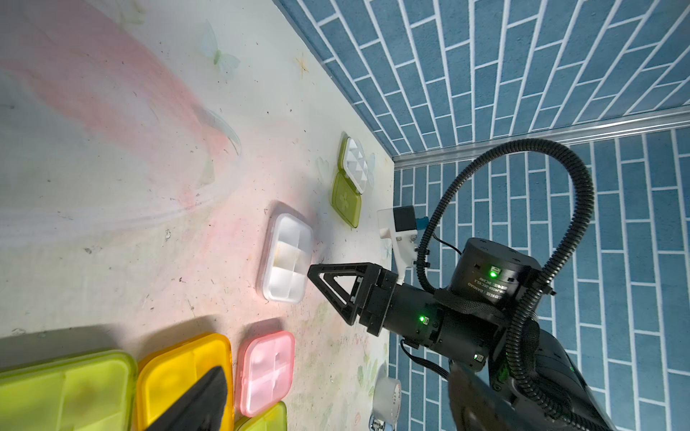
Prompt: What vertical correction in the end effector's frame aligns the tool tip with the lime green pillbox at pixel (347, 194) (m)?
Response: You'd move 0.059m down.

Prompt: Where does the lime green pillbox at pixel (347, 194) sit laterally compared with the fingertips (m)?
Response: Just about 0.019m to the right.

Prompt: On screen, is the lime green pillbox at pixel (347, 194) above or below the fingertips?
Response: The lime green pillbox at pixel (347, 194) appears above the fingertips in the picture.

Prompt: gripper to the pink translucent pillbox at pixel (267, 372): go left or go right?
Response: Going by the photo, left.

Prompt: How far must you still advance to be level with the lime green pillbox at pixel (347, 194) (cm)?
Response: About 36.8cm along the axis.

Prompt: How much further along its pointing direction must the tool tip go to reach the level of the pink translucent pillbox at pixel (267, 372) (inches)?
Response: Roughly 4.4in.

